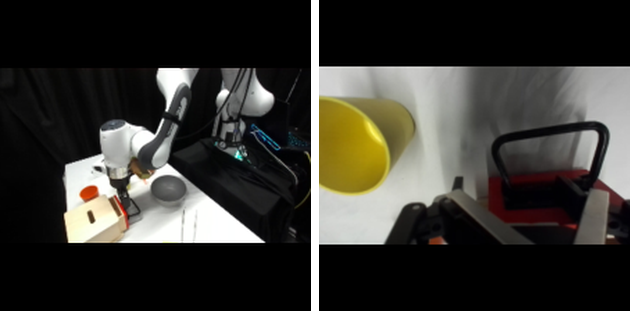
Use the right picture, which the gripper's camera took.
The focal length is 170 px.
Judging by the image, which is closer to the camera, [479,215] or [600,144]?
[479,215]

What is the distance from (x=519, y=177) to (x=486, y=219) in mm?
136

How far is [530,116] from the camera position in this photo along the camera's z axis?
0.631ft

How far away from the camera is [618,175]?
8.46 inches

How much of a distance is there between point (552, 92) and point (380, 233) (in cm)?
31.2

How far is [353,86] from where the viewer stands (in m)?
0.19

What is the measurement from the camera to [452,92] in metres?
0.19

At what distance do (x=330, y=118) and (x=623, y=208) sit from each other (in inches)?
9.18

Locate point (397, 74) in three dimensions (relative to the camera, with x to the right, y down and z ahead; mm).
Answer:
(-81, -86, 181)

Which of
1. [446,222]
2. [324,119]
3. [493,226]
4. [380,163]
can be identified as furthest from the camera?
[380,163]

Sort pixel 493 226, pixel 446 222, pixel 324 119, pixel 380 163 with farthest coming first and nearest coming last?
pixel 380 163
pixel 324 119
pixel 446 222
pixel 493 226

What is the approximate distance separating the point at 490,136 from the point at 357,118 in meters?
0.15

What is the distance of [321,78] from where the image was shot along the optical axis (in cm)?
18.7

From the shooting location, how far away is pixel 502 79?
18.0 cm

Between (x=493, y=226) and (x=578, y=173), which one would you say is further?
(x=578, y=173)

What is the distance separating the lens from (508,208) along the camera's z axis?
0.527 feet

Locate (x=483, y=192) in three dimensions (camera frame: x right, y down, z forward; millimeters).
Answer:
(12, 51, 232)

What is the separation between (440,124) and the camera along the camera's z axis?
0.656ft

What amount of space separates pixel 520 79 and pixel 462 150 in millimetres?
101

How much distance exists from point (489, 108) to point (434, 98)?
6.2 cm

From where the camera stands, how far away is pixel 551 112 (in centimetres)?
19.0

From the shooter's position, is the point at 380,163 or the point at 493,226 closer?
the point at 493,226

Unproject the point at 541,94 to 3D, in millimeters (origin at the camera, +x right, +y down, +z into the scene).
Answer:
(72, -66, 183)
